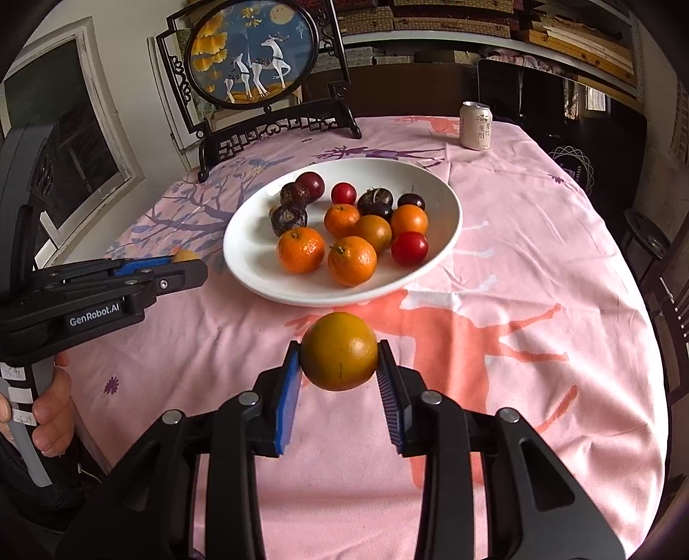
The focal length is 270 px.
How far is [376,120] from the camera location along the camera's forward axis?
0.61m

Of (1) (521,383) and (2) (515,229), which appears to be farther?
(2) (515,229)

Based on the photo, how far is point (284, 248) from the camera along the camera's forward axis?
0.23 meters

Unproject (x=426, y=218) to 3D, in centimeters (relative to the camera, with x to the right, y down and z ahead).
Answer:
(8.1, -6.0, 23.9)

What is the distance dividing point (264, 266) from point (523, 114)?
2907 mm

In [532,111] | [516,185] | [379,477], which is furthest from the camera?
[532,111]

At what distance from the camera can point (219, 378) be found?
19.5cm

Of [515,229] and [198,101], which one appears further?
[198,101]

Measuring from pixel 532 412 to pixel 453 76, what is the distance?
1.23 metres

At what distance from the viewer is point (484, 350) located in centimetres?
17.2

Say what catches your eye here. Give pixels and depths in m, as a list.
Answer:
- orange-yellow fruit (339,351): 0.105 m

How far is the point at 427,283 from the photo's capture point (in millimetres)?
225

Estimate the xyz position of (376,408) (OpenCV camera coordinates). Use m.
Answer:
(0.024, 0.085, 0.162)

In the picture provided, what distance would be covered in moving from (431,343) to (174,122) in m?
1.66

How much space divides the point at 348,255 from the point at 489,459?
0.17 meters

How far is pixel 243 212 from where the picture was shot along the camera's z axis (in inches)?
12.04

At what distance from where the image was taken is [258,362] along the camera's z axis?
201 millimetres

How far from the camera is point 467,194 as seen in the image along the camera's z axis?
0.30 meters
